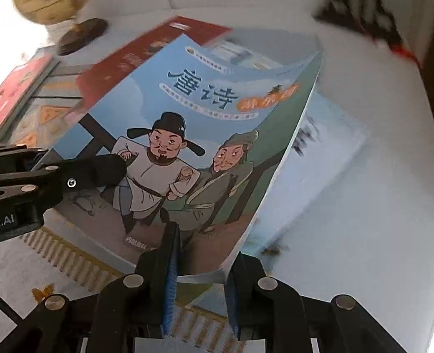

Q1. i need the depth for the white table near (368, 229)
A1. It's 179 mm away.

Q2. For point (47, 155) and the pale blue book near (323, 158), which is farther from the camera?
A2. It's the pale blue book near (323, 158).

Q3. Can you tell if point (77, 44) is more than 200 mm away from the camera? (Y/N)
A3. Y

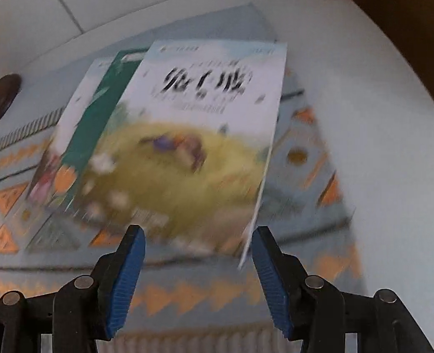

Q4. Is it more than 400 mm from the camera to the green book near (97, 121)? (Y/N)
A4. N

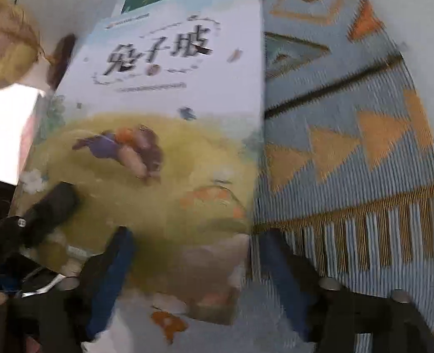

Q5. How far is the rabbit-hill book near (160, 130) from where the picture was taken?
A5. Depth: 154 mm.

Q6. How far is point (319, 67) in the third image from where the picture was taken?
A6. 117 mm from the camera.

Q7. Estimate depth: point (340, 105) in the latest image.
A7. Its depth is about 110 mm.

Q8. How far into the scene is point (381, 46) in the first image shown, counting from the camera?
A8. The camera is 291 mm from point (381, 46) in the first image shown.

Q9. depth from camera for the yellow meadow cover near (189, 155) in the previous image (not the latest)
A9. 213 mm, roughly.

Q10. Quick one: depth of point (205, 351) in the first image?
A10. Maybe 153 mm.

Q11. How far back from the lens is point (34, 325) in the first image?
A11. Point (34, 325) in the first image sits about 49 mm away.

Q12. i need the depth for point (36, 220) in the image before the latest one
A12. 234 mm, roughly.

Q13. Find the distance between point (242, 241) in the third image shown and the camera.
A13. About 122 mm.

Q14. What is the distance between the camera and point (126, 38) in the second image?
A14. The camera is 334 mm from point (126, 38) in the second image.

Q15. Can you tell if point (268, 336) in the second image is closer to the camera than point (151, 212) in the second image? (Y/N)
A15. Y

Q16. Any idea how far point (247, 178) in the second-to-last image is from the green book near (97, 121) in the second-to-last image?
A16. I'd say 178 mm.

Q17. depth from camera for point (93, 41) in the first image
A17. Close to 449 mm.

